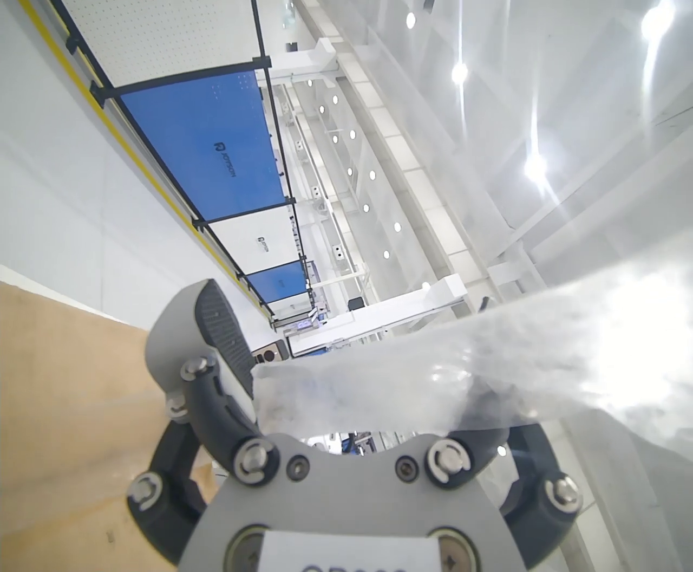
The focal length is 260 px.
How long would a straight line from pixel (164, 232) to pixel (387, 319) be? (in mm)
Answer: 3783 mm
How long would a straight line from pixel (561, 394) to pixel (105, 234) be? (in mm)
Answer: 2079 mm
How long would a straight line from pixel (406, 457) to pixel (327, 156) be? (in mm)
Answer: 7952 mm
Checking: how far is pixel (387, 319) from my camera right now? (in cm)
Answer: 497.6 cm
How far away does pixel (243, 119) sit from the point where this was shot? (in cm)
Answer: 213.6 cm
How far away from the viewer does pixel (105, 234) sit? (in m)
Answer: 1.446 m
